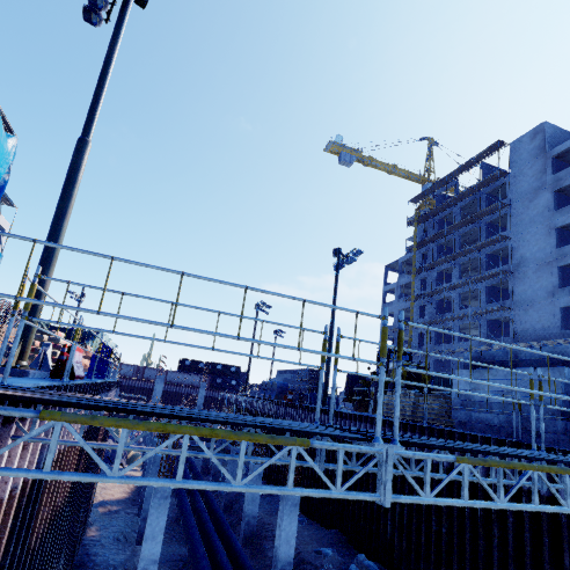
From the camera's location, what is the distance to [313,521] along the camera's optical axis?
20.4 metres

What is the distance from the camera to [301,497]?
74.0 ft

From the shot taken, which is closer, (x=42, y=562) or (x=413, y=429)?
(x=42, y=562)

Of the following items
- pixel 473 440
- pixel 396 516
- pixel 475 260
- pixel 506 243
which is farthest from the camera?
pixel 475 260

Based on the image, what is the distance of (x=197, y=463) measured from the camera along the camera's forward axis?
3374 centimetres

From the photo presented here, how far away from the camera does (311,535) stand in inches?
700

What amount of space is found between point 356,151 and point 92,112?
69.3 m

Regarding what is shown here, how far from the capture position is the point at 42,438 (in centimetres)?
391

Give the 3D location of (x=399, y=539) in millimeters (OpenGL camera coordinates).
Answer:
(4448, -9992, -14253)

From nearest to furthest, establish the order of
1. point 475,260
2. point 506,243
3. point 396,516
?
point 396,516, point 506,243, point 475,260

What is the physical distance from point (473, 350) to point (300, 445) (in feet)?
149

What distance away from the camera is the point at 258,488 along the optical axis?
3191 millimetres

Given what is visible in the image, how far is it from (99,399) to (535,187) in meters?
47.8

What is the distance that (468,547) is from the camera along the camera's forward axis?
11411 mm

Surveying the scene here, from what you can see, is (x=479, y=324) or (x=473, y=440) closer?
(x=473, y=440)

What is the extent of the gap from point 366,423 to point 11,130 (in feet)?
101

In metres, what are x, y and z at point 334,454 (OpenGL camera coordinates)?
(2.70, -9.47, -20.26)

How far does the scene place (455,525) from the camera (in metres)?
12.0

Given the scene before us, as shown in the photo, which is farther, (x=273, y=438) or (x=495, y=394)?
(x=495, y=394)

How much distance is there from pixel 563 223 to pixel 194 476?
40.2 metres

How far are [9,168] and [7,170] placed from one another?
0.29 metres

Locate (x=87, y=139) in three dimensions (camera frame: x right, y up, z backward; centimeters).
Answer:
(-491, 357, -917)

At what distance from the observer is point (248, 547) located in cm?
1762
